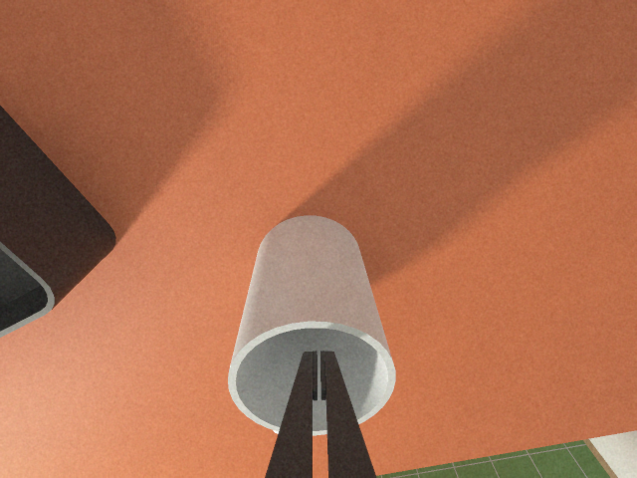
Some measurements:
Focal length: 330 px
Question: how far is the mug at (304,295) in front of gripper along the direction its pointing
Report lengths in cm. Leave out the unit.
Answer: 1.8

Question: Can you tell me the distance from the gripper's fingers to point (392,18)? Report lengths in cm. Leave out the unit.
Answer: 14.9

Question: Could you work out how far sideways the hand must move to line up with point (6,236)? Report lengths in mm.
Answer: left by 129

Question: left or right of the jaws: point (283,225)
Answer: left

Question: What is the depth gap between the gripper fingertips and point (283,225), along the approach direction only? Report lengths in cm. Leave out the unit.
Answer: 8.7

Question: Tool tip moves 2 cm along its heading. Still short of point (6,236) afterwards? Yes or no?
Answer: yes

